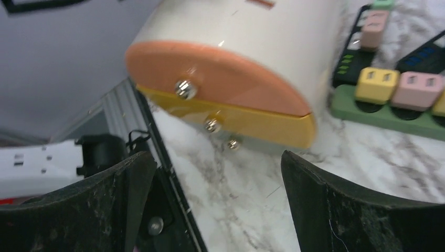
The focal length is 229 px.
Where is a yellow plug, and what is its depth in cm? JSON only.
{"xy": [377, 84], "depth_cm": 28.7}
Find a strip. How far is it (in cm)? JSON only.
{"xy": [388, 112], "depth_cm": 31.4}
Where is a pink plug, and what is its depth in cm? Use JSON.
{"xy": [423, 86], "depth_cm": 26.7}
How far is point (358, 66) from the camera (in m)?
0.353
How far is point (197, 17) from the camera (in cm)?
18.9
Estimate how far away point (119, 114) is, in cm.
54.8
